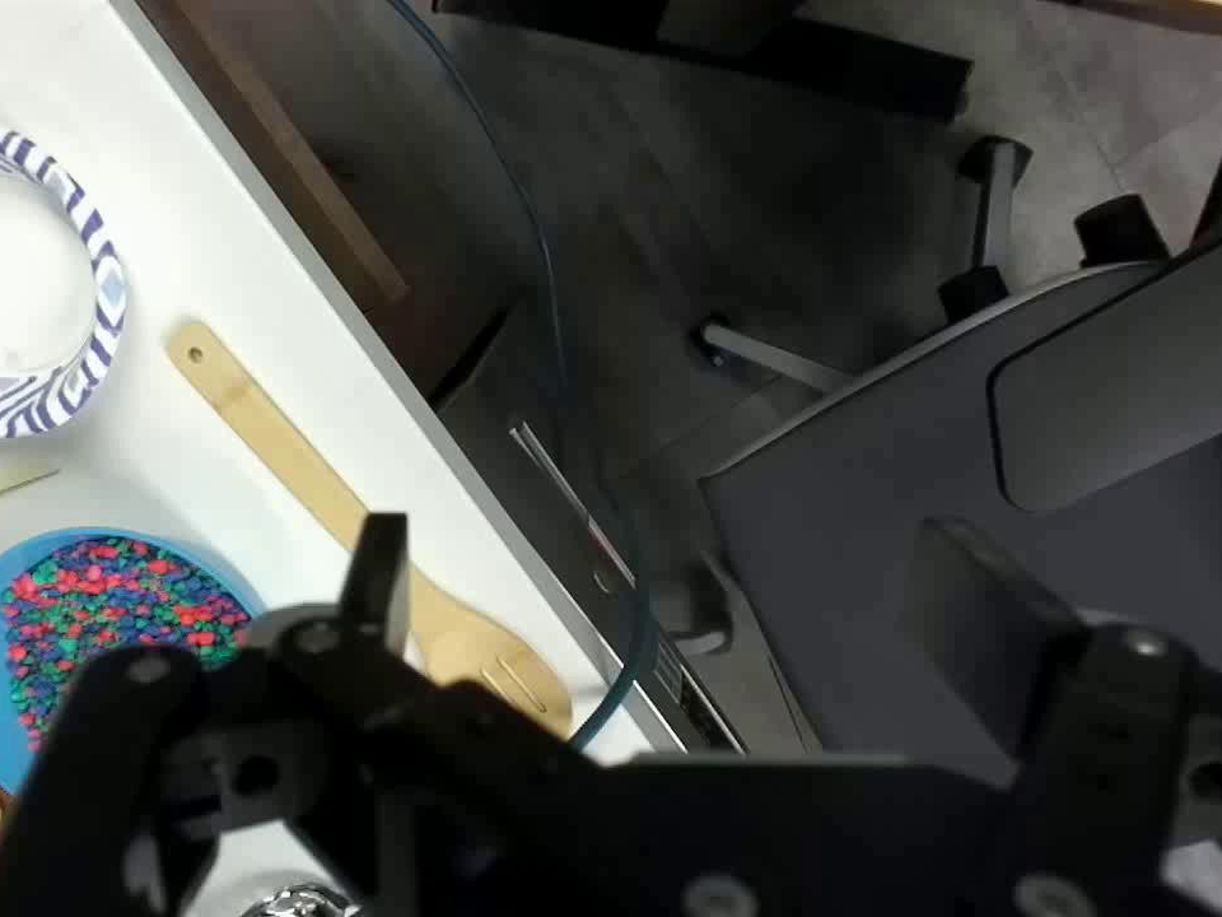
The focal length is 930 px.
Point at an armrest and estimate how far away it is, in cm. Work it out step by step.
Position in the image: (1152, 368)
Opposite edges: (1121, 297), (1194, 446)
Span in pixels = √((1194 - 1121)² + (446 - 297)²) = 166 px
Real span ≈ 8.3 cm
Depth = focal length × real span / span in pixels = 930 × 8.3 / 166 = 46.5 cm
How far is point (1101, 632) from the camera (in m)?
0.121
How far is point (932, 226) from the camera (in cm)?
112.0
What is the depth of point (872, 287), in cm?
114.9
